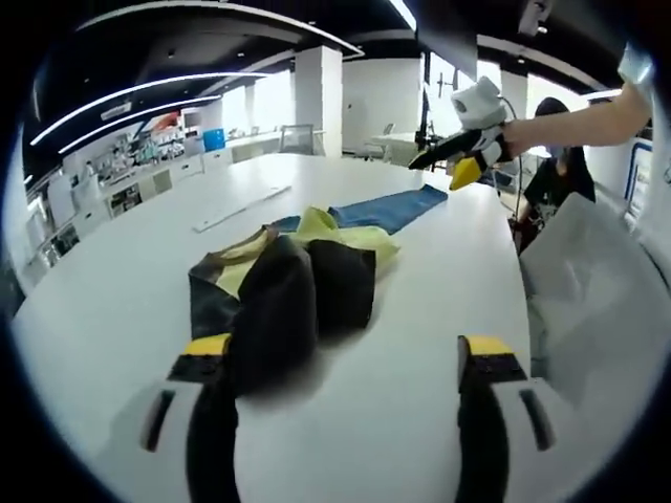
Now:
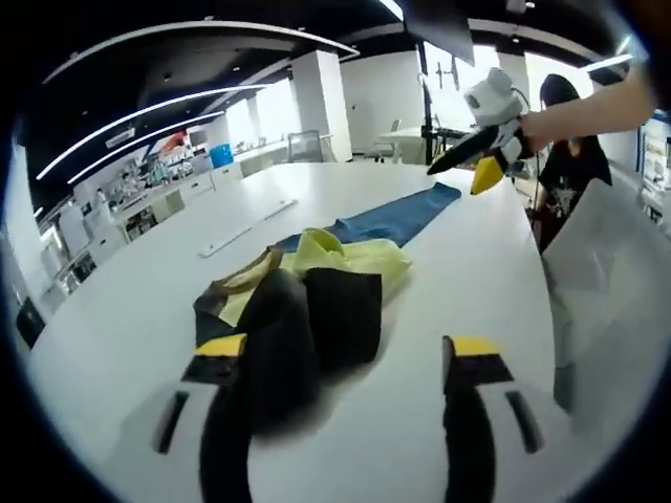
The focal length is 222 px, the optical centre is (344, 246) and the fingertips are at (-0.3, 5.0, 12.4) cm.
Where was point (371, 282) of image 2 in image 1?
[367, 257]
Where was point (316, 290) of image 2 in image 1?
[317, 259]
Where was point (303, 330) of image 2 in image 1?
[307, 290]
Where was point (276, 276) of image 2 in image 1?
[280, 243]
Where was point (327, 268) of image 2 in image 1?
[328, 241]
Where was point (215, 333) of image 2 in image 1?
[211, 299]
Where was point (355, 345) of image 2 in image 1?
[351, 311]
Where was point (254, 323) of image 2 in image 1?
[256, 286]
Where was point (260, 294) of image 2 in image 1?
[262, 262]
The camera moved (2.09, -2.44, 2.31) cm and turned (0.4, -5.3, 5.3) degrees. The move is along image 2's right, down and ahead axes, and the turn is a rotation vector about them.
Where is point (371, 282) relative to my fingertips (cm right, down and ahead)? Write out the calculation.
In image 1: (367, 257)
Lens distortion: small
With the camera's turn undone = (367, 257) rotated by (-0.4, 5.3, -5.3) degrees = (389, 256)
Shift in y = 256 - 282 = -26 px
Pixels from centre = 256 - 246 = 10 px
Depth = (focal length * move down - pixels from centre * move ahead) / shift = (222 * (-2.44) - 10 * 2.31) / (-26) = (-541.68 - 23.1) / (-26) = -564.78 / (-26) = 21.7 cm
Right of the camera = (x - centre x) * depth / focal length = (371 - 344) * 21.7 / 222 = 2.6 cm
Down from the camera = (y - centre y) * depth / focal length = (282 - 246) * 21.7 / 222 = 3.5 cm
Offset = (right, down, depth) - fingertips = (2.6, 3.5, 21.7) - (-0.3, 5.0, 12.4) = (2.9, -1.5, 9.3) cm
Between the fingers? no
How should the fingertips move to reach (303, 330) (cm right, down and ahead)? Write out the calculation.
In image 1: (307, 290)
Lens distortion: too large to triangulate
Depth by eye: about 16.0 cm
Right of the camera: about -3.2 cm
Down from the camera: about 6.5 cm
Offset = (right, down, depth) - fingertips = (-3.2, 6.5, 16.0) - (-0.3, 5.0, 12.4) = (-2.9, 1.5, 3.6) cm
Between the fingers? no
